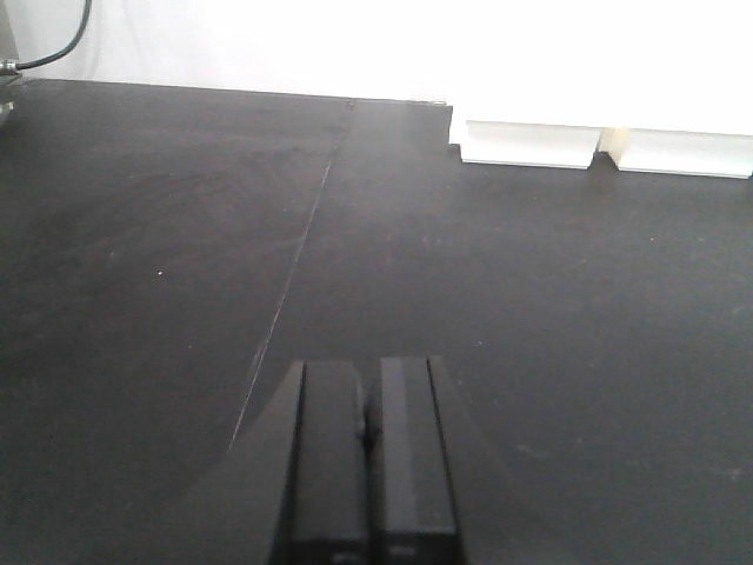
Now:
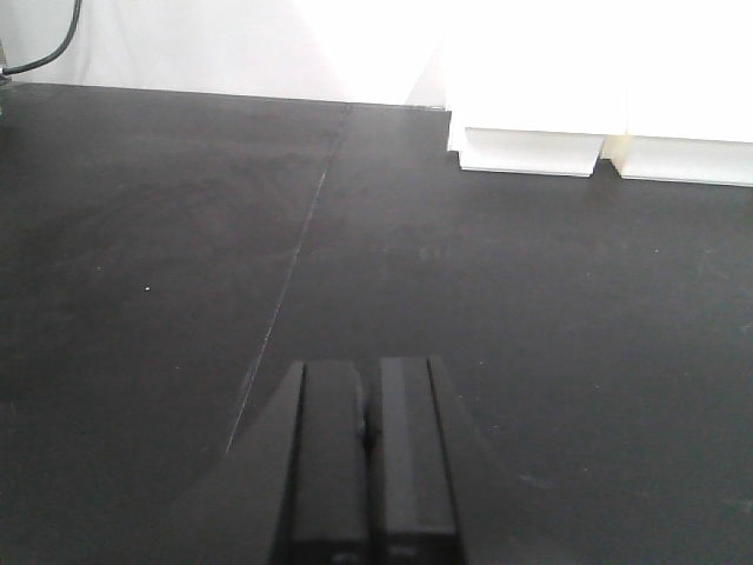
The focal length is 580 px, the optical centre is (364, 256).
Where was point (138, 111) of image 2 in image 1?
[146, 105]
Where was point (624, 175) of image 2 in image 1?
[621, 168]
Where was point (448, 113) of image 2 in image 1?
[450, 108]
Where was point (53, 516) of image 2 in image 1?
[76, 479]
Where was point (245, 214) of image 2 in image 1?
[252, 204]
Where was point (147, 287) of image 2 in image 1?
[160, 272]
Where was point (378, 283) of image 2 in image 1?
[382, 268]
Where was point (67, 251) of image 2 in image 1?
[82, 238]
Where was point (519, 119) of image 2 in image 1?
[519, 112]
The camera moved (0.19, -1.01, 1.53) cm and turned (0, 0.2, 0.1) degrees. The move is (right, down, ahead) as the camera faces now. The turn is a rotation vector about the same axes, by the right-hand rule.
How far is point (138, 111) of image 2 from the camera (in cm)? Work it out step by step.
In image 1: (146, 105)
Lens distortion: small
With the camera's turn undone = (146, 105) rotated by (0, -0.2, -0.1) degrees = (143, 105)
Shift in y = 105 − 111 = -6 px, too small to triangulate
Estimated depth ≈ 71.0 cm
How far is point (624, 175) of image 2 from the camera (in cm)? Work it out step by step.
In image 1: (621, 168)
Lens distortion: small
With the camera's turn undone = (621, 168) rotated by (0, -0.2, -0.1) degrees = (618, 168)
Shift in y = 168 − 175 = -7 px, too small to triangulate
Estimated depth ≈ 58.1 cm
